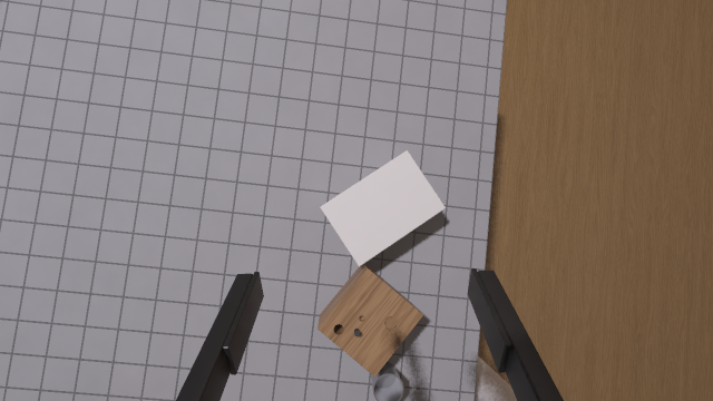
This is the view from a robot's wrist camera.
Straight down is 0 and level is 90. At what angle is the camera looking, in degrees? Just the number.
5
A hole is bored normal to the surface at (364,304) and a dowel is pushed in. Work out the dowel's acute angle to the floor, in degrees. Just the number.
90
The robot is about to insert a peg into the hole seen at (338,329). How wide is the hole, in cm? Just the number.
1.2
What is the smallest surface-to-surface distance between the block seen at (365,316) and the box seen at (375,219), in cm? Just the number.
0.5
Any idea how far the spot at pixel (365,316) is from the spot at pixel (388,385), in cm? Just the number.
12.5
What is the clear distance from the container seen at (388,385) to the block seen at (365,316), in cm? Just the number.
1.1
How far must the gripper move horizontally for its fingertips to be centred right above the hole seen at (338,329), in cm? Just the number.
10.0
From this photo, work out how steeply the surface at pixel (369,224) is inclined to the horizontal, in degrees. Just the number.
0
